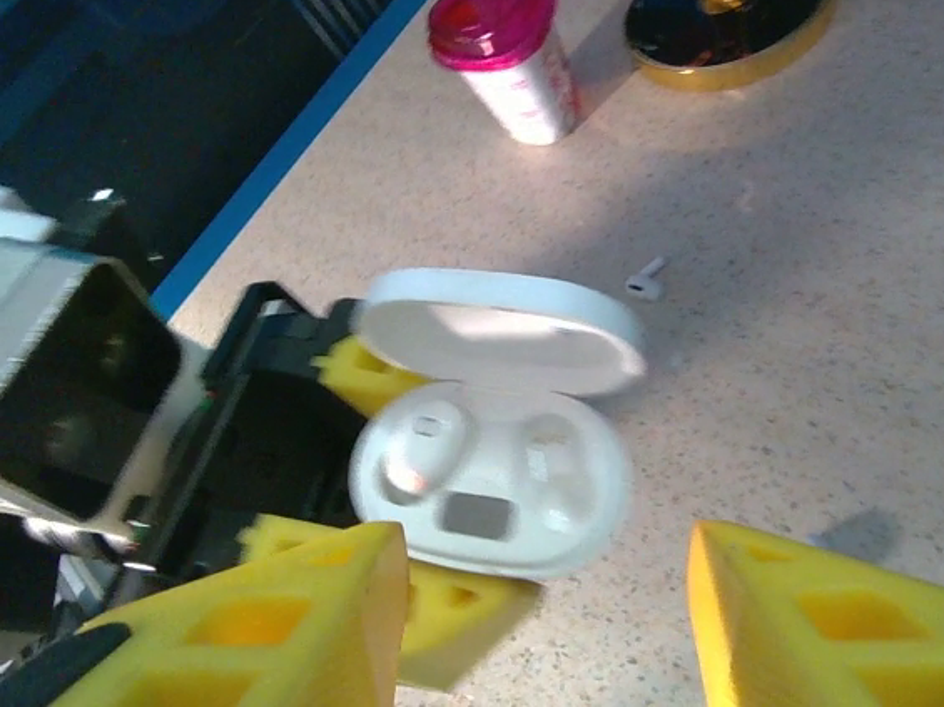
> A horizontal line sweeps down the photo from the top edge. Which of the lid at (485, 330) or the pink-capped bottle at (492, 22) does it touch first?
The pink-capped bottle
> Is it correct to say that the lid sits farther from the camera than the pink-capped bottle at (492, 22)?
No
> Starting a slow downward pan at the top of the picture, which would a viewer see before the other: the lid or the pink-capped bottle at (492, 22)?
The pink-capped bottle
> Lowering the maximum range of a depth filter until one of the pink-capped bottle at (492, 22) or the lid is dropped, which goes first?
The pink-capped bottle
